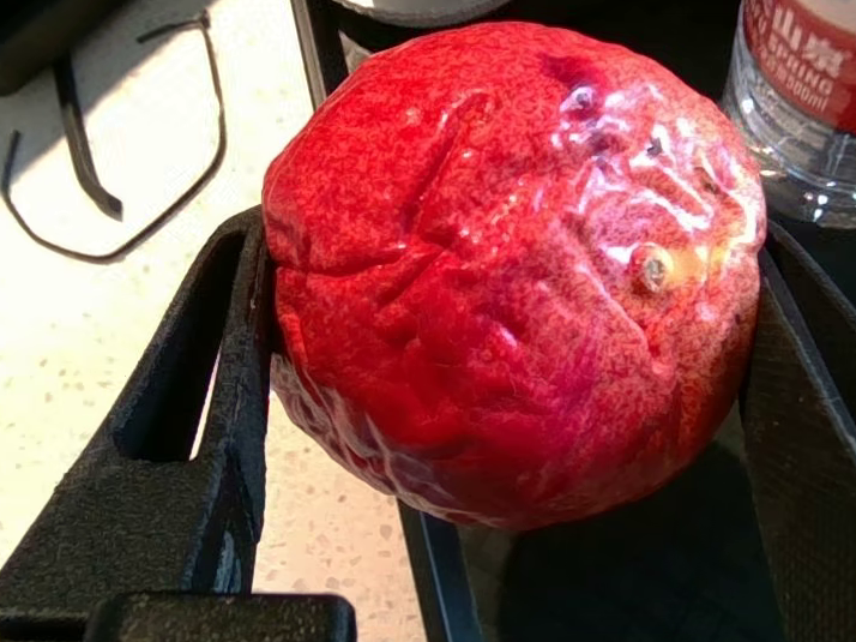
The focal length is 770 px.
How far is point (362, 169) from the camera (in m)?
0.090
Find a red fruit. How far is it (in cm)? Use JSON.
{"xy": [514, 196], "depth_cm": 8.4}
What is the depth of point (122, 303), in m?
0.271
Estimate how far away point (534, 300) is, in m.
0.082
